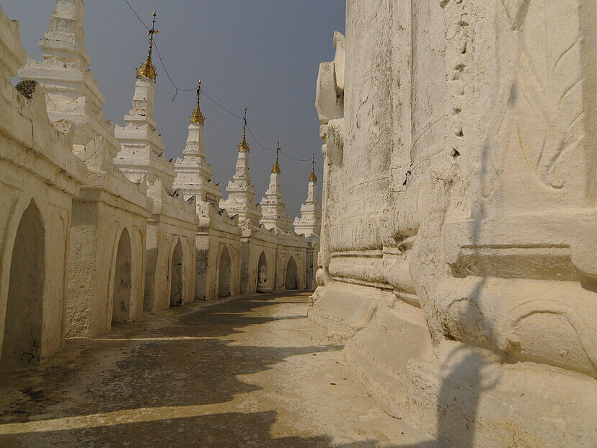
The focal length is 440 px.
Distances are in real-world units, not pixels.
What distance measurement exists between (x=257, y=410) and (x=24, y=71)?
1088cm

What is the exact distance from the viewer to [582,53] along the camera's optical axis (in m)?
1.99

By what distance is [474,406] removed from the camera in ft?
7.01

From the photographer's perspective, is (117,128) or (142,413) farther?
(117,128)

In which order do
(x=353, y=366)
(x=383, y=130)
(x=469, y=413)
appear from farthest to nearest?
(x=383, y=130)
(x=353, y=366)
(x=469, y=413)

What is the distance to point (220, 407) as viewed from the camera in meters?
3.14

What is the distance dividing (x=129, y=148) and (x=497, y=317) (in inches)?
587

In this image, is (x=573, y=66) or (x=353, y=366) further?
(x=353, y=366)

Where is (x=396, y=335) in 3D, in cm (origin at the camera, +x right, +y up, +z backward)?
(83, -94, -362)

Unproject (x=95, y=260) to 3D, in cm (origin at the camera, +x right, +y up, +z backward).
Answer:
(-264, -47, -589)

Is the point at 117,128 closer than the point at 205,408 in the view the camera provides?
No

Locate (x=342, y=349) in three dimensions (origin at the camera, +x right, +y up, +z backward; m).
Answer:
(0.52, -1.48, -5.10)

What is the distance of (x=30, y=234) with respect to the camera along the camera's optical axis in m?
4.56

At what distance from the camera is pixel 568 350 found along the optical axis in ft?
6.07

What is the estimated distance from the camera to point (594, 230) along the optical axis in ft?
5.92

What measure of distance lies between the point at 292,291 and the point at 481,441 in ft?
57.1

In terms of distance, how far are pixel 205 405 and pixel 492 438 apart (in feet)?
6.50

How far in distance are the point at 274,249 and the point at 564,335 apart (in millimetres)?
17103

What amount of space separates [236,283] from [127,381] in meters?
11.0

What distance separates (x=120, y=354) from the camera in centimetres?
491

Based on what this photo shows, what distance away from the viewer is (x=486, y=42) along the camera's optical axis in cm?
250

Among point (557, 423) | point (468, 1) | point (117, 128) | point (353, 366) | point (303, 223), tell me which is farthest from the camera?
point (303, 223)

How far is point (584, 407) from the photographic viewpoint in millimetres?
1720
